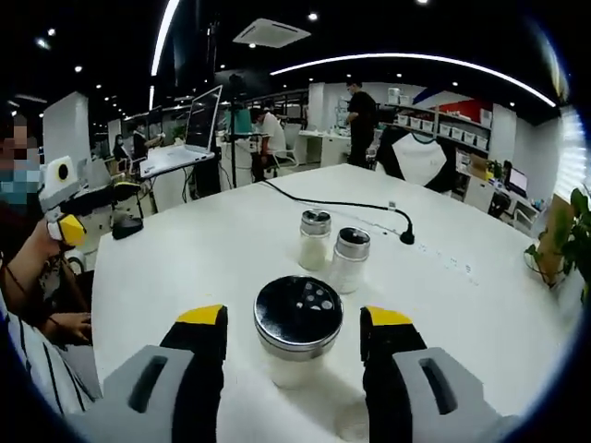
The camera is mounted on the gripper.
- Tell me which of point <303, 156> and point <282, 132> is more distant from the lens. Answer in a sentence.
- I'd go with point <303, 156>.
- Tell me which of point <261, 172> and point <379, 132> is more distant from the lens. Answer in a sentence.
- I'd go with point <379, 132>.
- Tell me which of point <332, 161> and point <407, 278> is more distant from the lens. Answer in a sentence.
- I'd go with point <332, 161>.
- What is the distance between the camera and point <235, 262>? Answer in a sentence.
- The camera is 0.32 m from point <235, 262>.
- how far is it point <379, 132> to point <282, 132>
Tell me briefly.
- Straight line: 1.72 m.
